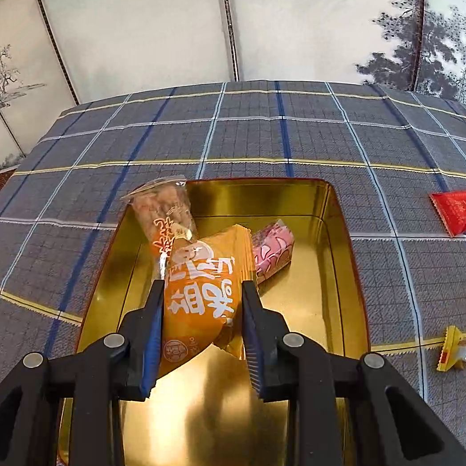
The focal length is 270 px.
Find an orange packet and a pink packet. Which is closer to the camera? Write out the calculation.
Orange packet: pixel (207, 270), depth ≈ 9.7 cm
Pink packet: pixel (271, 244), depth ≈ 20.2 cm
Depths: 9.7 < 20.2
Closer: orange packet
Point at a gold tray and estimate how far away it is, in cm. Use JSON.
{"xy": [202, 435], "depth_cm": 14.5}
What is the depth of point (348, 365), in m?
0.07
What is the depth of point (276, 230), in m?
0.21
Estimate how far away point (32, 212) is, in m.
0.33
